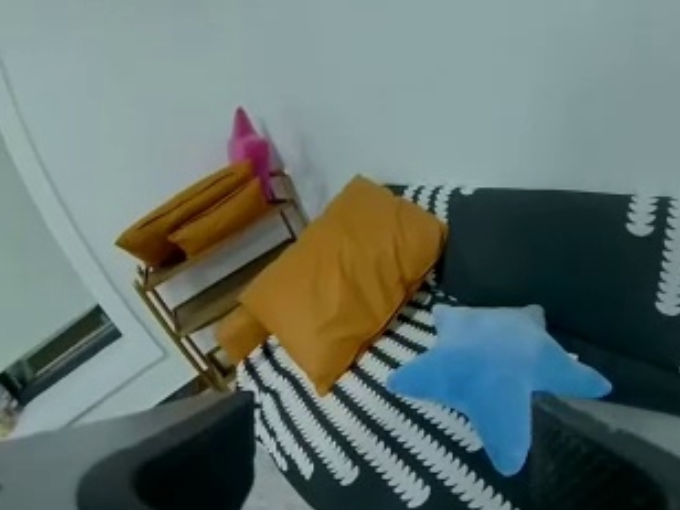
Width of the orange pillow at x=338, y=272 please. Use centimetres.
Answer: I'd say 31.5 cm.
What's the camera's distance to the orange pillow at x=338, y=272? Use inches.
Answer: That's 31.2 in.
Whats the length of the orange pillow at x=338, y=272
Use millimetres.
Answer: Probably 466 mm.
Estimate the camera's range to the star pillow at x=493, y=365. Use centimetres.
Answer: Estimated at 46.1 cm.
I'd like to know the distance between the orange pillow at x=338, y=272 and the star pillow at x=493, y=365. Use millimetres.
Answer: 440 mm
